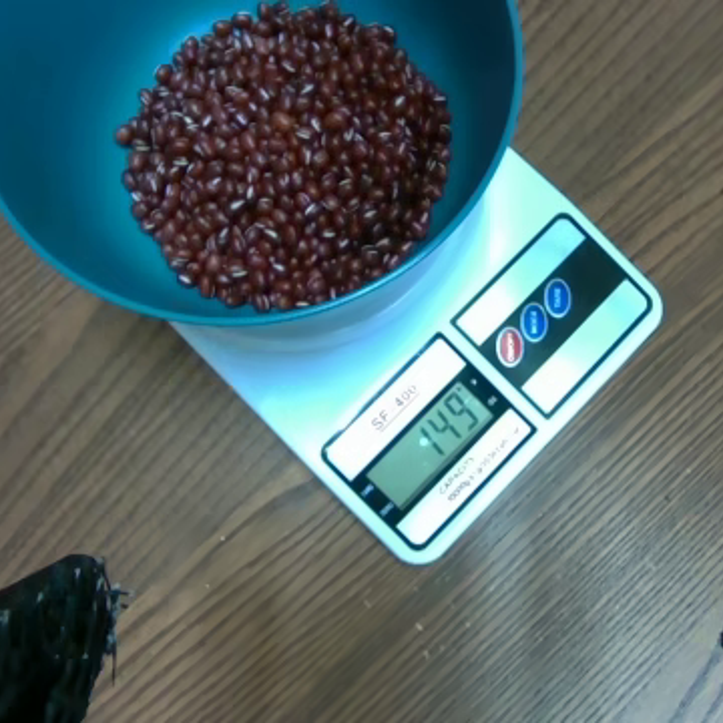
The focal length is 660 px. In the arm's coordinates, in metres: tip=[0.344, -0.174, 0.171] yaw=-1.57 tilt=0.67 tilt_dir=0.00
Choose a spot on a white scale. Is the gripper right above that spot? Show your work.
White scale: pixel (418, 388)
Spot straight below the gripper: (424, 537)
Offset right in the picture: about -0.003 m
Offset up in the picture: about 0.058 m
Picture right, in the arm's axes = (cos(yaw), sin(yaw)) = (cos(-1.57), sin(-1.57)) = (0.001, -1.000)
Picture up, in the arm's axes = (-sin(yaw), cos(yaw)) = (1.000, 0.001)
Move = offset right * picture right + offset up * picture up = -0.003 * (0.001, -1.000) + 0.058 * (1.000, 0.001) = (0.058, 0.003) m
Target = tip + move = (0.344, -0.174) + (0.058, 0.003) = (0.402, -0.171) m
Distance to move = sqrt(0.058^2 + 0.003^2) = 0.058 m
Lined up (within 0.02 m)? 0.058 >= 0.02, so no
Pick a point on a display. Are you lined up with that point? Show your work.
Display: pixel (446, 428)
Spot straight below the gripper: (424, 537)
Offset right in the picture: about 0.009 m
Offset up in the picture: about 0.042 m
Picture right, in the arm's axes = (cos(yaw), sin(yaw)) = (cos(-1.57), sin(-1.57)) = (0.001, -1.000)
Picture up, in the arm's axes = (-sin(yaw), cos(yaw)) = (1.000, 0.001)
Move = offset right * picture right + offset up * picture up = 0.009 * (0.001, -1.000) + 0.042 * (1.000, 0.001) = (0.042, -0.009) m
Target = tip + move = (0.344, -0.174) + (0.042, -0.009) = (0.386, -0.183) m
Distance to move = sqrt(0.042^2 + (-0.009)^2) = 0.043 m
Lined up (within 0.02 m)? 0.043 >= 0.02, so no
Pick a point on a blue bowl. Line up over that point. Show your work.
Blue bowl: pixel (61, 59)
Spot straight below the gripper: (424, 537)
Offset right in the picture: about -0.128 m
Offset up in the picture: about 0.163 m
Picture right, in the arm's axes = (cos(yaw), sin(yaw)) = (cos(-1.57), sin(-1.57)) = (0.001, -1.000)
Picture up, in the arm's axes = (-sin(yaw), cos(yaw)) = (1.000, 0.001)
Move = offset right * picture right + offset up * picture up = -0.128 * (0.001, -1.000) + 0.163 * (1.000, 0.001) = (0.163, 0.128) m
Target = tip + move = (0.344, -0.174) + (0.163, 0.128) = (0.507, -0.046) m
Distance to move = sqrt(0.163^2 + 0.128^2) = 0.207 m
Lined up before the move (within 0.02 m)? 0.207 >= 0.02, so no
